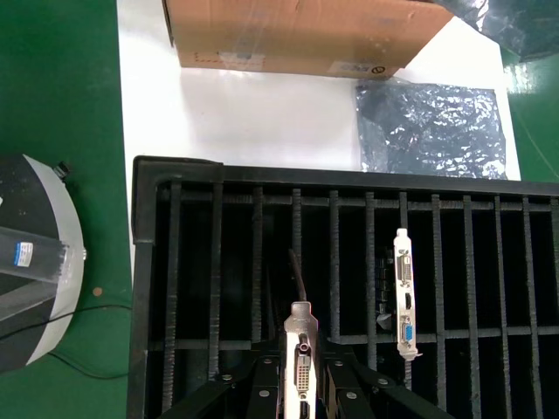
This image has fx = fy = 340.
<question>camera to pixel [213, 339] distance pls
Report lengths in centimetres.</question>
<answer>31.6 centimetres.</answer>
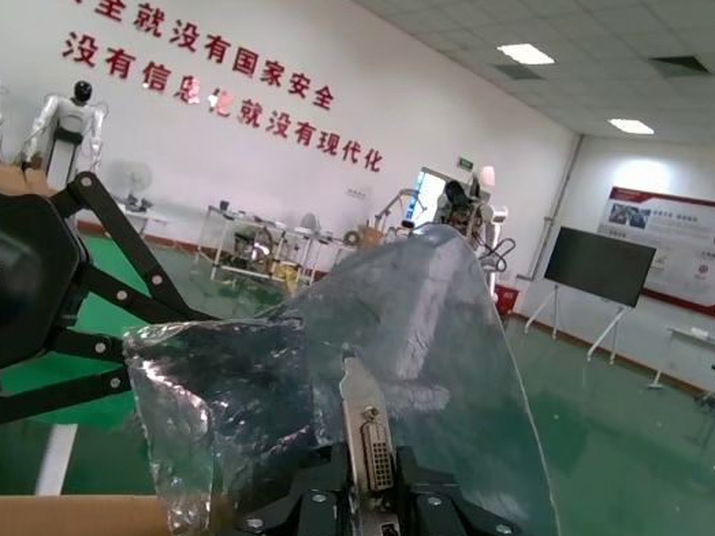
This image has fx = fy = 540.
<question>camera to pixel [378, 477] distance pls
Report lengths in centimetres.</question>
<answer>14.4 centimetres.</answer>
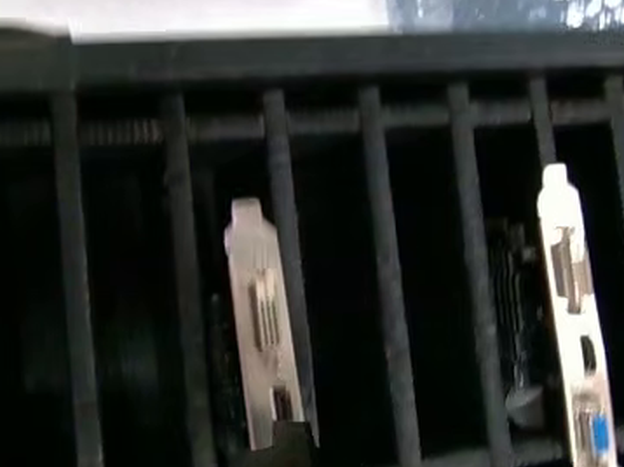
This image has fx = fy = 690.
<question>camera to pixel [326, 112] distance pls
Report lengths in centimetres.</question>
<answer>26.0 centimetres.</answer>
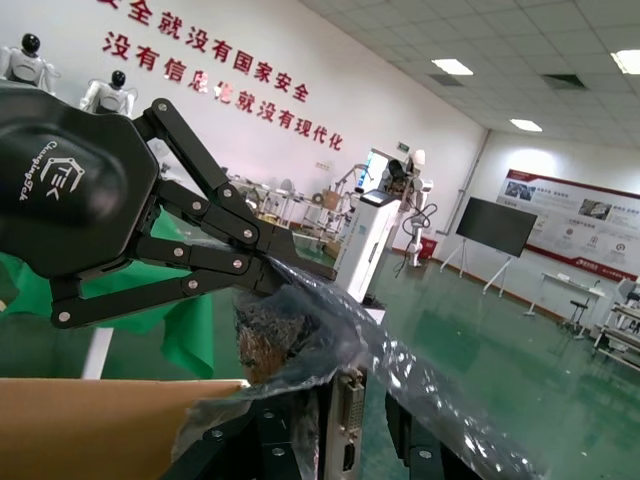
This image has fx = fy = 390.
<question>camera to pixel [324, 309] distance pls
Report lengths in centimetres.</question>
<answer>15.6 centimetres.</answer>
